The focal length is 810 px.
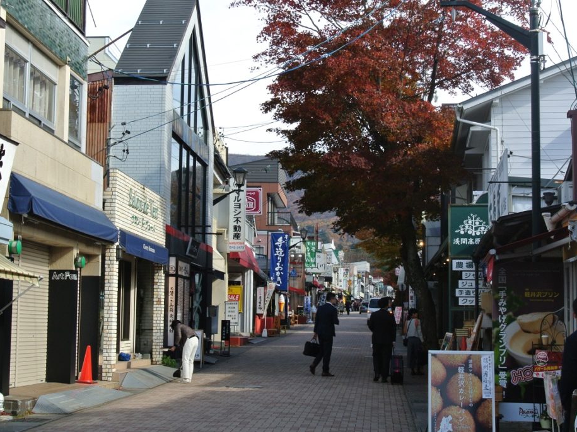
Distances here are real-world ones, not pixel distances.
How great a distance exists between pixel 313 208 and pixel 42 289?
439 inches

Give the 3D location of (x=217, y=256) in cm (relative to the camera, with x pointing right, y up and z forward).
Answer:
(-293, -167, 3310)

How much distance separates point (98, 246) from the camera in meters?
17.5

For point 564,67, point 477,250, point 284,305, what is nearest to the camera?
point 477,250

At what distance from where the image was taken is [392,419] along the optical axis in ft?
42.9

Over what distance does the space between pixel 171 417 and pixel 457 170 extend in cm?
1319

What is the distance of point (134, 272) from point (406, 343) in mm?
8330

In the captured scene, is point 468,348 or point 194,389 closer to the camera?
point 468,348

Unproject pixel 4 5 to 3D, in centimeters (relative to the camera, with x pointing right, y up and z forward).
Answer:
(-462, 341, 1303)

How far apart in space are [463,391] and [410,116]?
45.6ft

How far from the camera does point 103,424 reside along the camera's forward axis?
11631 mm

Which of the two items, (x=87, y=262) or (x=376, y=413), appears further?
(x=87, y=262)

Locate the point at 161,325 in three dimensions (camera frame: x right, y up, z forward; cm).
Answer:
(-352, -304, 2222)

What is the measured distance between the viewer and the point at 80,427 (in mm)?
11277

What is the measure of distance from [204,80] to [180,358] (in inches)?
441

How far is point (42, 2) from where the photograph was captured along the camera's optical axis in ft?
48.3

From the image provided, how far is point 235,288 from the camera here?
37.1m

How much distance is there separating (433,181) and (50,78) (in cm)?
1158

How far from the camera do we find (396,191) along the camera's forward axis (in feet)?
75.2

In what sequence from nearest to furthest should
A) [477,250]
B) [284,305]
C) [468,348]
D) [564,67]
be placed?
[468,348], [477,250], [564,67], [284,305]

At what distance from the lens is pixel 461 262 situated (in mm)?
17459

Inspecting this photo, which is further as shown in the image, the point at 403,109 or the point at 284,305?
the point at 284,305

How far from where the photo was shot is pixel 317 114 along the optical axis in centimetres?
2293
